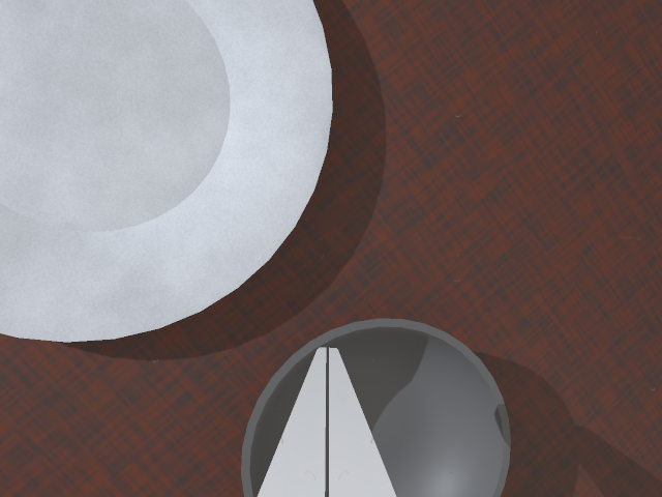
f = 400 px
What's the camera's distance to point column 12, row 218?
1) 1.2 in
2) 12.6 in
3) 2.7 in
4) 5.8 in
4)
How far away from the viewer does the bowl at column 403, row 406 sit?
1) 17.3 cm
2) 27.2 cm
1)
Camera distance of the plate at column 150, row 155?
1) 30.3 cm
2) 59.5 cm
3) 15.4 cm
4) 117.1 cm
3)
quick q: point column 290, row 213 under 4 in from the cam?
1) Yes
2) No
2)
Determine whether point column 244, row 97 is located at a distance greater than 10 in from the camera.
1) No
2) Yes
1)
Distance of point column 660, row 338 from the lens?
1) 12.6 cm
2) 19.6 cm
2)
